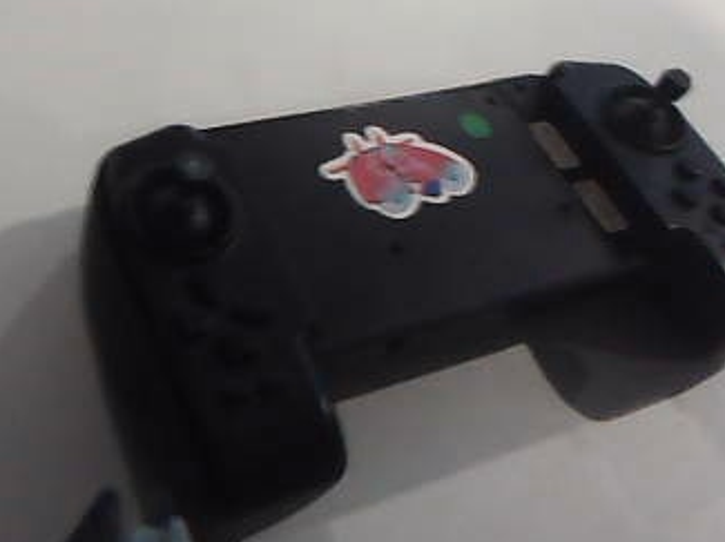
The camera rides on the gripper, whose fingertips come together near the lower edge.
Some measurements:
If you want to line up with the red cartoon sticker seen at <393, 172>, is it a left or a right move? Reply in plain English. The side of the gripper that the red cartoon sticker seen at <393, 172> is on is the right.
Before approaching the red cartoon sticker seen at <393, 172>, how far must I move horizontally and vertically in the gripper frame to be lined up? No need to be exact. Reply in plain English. Aligning the claw with the red cartoon sticker seen at <393, 172> in gripper coordinates takes 6 cm right and 9 cm down.
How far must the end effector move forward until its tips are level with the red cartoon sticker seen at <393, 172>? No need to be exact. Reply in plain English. In the pointing direction, the distance still to close between the jaws and the red cartoon sticker seen at <393, 172> is 21 cm.
